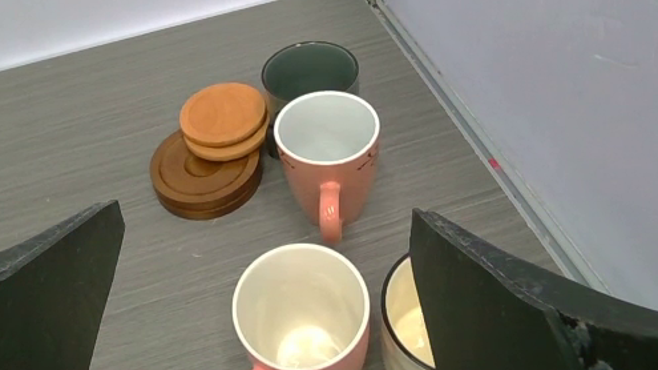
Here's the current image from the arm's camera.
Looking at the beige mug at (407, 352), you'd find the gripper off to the left in this shot.
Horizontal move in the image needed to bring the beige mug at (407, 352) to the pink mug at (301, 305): left.
